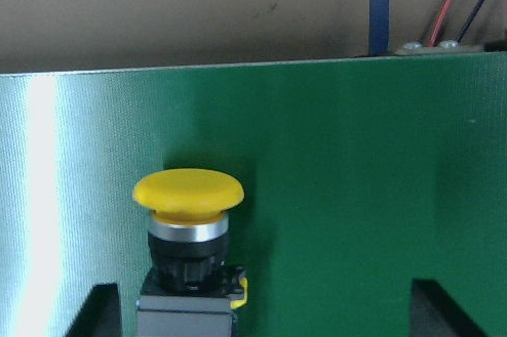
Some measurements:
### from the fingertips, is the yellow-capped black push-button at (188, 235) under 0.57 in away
Nope

